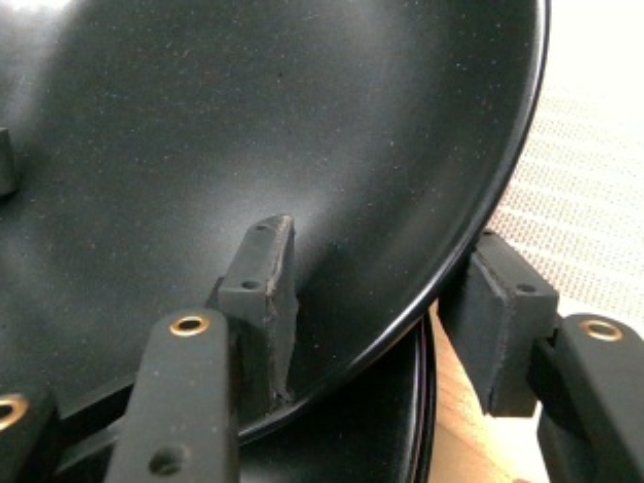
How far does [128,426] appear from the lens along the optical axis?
0.165ft

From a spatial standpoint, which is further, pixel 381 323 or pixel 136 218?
pixel 136 218

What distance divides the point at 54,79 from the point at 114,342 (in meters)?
0.125

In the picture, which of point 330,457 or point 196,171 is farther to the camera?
point 196,171

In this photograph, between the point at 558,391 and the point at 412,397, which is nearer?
the point at 558,391

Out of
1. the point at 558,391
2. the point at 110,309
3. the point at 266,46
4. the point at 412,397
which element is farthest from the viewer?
the point at 266,46

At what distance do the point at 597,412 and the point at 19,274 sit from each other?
16.0 centimetres

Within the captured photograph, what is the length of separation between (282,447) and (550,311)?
0.198 ft

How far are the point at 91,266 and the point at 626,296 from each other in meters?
0.162

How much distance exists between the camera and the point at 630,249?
0.136m

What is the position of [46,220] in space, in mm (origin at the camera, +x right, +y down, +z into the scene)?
(-96, -7, 157)

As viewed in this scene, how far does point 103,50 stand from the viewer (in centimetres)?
18.1

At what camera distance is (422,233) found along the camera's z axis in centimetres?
8.9

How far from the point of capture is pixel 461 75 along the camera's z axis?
0.312ft

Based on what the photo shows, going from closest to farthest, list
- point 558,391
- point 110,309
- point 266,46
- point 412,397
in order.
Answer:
point 558,391
point 412,397
point 110,309
point 266,46

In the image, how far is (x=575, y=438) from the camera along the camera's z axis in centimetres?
6.0

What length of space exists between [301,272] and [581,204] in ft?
0.343

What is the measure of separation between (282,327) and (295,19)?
0.110m

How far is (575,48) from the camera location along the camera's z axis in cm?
19.3

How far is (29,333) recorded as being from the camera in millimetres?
129

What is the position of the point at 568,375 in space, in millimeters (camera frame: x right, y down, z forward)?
(34, 19, 61)

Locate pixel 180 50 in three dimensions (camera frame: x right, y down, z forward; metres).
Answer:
(-0.053, -0.072, 0.170)

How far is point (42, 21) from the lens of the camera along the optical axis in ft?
0.610
